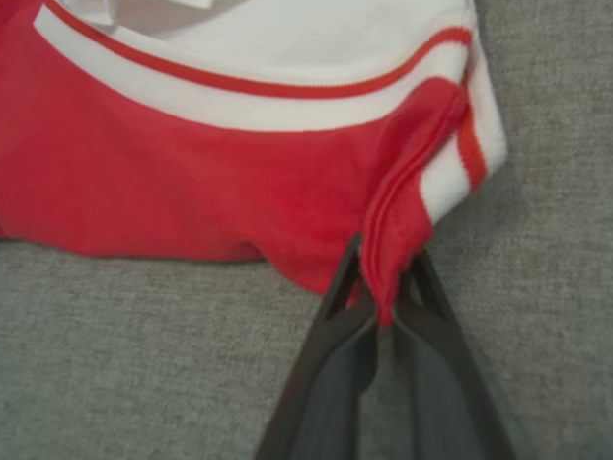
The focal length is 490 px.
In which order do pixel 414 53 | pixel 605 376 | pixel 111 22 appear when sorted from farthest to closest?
pixel 111 22 → pixel 414 53 → pixel 605 376

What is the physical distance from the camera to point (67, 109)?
0.505ft

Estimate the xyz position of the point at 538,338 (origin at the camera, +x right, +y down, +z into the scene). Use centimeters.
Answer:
(4.2, 1.9, 8.4)

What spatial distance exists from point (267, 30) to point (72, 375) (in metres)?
0.101

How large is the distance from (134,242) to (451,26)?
0.307 ft

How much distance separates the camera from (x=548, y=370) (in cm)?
8.2

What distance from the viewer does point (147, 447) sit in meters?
0.111

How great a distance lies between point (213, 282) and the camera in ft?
0.388

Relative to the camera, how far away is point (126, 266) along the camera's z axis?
0.132m

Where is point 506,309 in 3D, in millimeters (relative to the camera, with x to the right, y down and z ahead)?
(37, 15, 88)

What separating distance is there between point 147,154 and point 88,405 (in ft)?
0.205

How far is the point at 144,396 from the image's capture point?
4.56 inches

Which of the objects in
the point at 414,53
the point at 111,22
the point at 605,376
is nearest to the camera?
the point at 605,376

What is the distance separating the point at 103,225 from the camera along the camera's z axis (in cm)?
13.5

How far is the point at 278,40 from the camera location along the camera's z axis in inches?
5.10

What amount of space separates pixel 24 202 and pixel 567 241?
5.62 inches

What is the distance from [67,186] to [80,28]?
0.178ft

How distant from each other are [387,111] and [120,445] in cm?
9.5

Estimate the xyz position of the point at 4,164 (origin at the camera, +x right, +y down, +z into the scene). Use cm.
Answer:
(-8.9, -2.0, 15.3)

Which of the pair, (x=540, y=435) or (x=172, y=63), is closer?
(x=540, y=435)

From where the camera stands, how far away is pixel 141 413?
0.115m

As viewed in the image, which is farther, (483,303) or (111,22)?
(111,22)

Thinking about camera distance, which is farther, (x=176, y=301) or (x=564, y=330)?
(x=176, y=301)
